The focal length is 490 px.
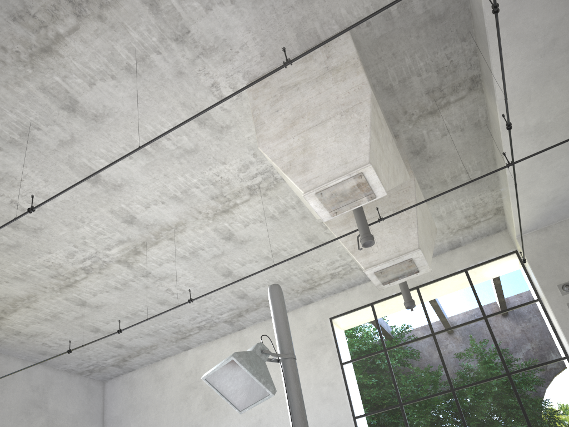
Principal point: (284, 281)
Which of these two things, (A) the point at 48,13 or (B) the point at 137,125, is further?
(B) the point at 137,125

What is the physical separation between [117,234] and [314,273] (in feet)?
19.3

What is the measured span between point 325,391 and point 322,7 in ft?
35.1

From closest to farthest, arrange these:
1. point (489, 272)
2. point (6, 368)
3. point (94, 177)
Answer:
point (94, 177) → point (6, 368) → point (489, 272)

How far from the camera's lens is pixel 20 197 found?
32.8 feet

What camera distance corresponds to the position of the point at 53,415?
54.9 ft

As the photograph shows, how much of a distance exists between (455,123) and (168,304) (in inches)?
371

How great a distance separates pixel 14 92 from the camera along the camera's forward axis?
7.96 meters

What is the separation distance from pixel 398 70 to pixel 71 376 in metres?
15.4

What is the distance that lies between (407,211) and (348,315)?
20357mm

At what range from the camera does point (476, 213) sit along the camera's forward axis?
13.4 meters

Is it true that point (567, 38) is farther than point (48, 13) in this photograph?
Yes

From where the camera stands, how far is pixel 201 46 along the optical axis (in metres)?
7.83

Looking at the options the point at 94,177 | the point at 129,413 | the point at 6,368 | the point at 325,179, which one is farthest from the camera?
the point at 129,413

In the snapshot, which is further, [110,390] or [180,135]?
[110,390]

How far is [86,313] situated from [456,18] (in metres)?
12.1

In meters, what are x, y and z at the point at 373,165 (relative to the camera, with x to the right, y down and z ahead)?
(1.22, -1.59, 6.71)

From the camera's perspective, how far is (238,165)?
404 inches

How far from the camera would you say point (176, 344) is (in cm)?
1752

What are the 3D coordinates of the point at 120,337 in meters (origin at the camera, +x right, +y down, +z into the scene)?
(-5.48, 1.88, 16.30)

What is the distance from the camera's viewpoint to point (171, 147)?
9.52 metres

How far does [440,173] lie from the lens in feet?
38.1

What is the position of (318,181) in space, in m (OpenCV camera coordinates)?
(0.49, -1.43, 6.99)
